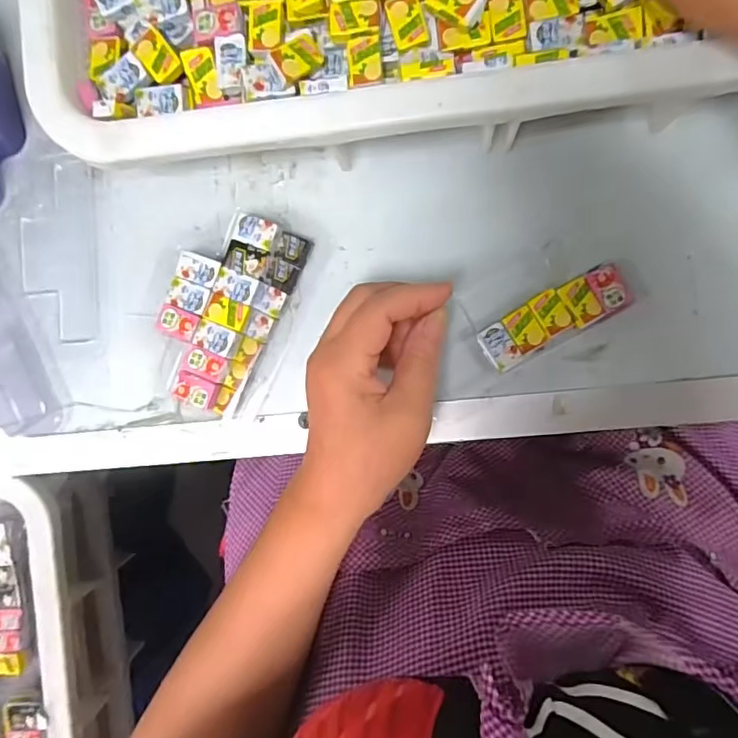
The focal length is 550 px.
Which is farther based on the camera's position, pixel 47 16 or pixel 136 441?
pixel 136 441

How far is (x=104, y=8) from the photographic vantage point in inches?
11.23

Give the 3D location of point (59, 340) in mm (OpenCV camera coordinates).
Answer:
(-203, -19, 357)

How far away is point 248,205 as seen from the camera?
34.1 cm

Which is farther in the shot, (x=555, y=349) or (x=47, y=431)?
(x=47, y=431)

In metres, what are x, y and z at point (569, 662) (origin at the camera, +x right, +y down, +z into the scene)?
(0.092, 0.135, 0.250)

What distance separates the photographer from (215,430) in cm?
34.3

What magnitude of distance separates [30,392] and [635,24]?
0.403m

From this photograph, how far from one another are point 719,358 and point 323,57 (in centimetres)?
26.7

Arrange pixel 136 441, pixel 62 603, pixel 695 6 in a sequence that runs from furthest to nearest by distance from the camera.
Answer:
pixel 62 603, pixel 136 441, pixel 695 6

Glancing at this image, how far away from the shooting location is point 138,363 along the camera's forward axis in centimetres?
34.9

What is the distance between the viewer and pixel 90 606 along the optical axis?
0.529 meters

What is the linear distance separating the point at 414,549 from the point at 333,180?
0.236m

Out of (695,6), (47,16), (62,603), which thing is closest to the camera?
(695,6)

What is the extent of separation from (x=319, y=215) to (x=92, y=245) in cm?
15.2

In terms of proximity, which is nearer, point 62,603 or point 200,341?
point 200,341

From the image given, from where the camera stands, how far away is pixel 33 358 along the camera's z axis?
354mm

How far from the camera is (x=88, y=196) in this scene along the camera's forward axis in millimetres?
355

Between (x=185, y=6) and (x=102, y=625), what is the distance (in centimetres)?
53.6

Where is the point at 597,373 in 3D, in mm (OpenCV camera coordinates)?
(130, 3, 311)

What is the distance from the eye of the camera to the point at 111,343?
352mm

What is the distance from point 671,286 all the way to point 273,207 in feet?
0.782

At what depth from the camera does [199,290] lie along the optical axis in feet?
1.069
